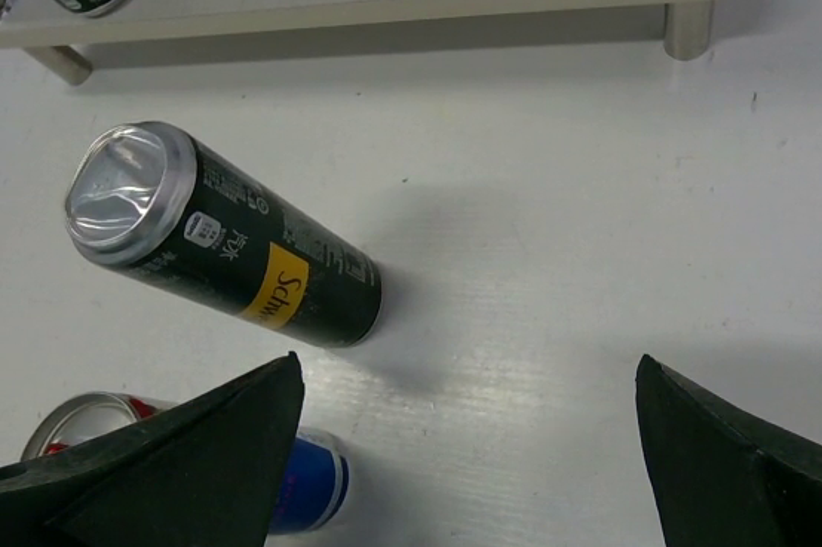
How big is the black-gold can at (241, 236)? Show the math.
Real span ≈ 14.3 cm
Opposite edges: (77, 172), (380, 291)
Span in the image = √((380 - 77)² + (291 - 172)²) = 326 px
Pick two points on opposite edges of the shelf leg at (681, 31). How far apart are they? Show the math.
Real span ≈ 2.2 cm
Opposite edges: (665, 31), (709, 31)
Span in the image = 709 - 665 = 44 px
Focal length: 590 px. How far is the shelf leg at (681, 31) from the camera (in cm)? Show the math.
Depth = focal length · real span / span in the image = 590 · 2.2 / 44 = 29.5 cm
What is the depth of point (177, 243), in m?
0.194
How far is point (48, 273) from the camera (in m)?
0.401
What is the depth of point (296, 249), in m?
0.242
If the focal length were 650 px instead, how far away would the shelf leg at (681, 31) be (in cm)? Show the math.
Depth = focal length · real span / span in the image = 650 · 2.2 / 44 = 32.5 cm
